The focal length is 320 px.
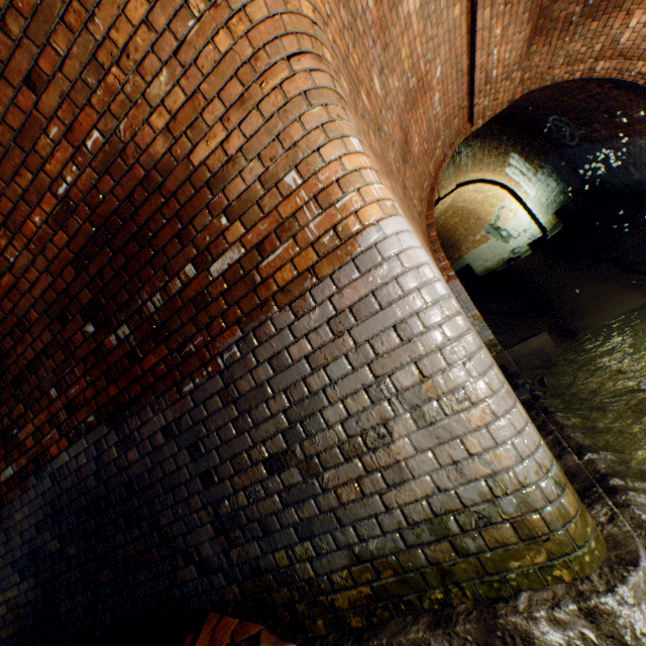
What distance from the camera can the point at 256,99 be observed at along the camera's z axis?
1.62m

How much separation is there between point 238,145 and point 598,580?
95.9 inches

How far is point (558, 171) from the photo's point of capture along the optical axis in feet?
31.6

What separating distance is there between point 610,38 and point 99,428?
8127mm

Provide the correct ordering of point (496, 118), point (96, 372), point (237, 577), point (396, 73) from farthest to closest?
point (496, 118) > point (396, 73) > point (96, 372) > point (237, 577)

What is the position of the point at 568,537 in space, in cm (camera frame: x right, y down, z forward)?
(96, 84, 126)

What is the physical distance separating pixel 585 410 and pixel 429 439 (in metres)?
3.12

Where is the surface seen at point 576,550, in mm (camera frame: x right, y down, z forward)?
(983, 882, 1251)

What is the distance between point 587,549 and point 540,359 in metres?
5.18

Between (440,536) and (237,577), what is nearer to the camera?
(440,536)

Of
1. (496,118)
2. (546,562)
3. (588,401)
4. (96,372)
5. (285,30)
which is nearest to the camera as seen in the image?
(546,562)

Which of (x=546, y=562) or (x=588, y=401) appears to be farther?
(x=588, y=401)

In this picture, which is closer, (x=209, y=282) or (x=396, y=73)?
(x=209, y=282)

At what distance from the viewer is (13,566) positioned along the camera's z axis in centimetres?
290

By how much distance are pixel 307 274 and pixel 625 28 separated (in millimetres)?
6631

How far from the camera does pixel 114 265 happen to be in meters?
2.11

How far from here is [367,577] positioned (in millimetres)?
1576

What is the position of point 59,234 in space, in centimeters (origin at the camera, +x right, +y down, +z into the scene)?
(-176, -59, 215)

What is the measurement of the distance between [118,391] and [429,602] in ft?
7.22

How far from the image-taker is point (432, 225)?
6340 millimetres

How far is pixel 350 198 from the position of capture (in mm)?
1537

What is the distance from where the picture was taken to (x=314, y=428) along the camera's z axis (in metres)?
1.67

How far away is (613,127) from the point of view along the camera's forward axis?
694 centimetres
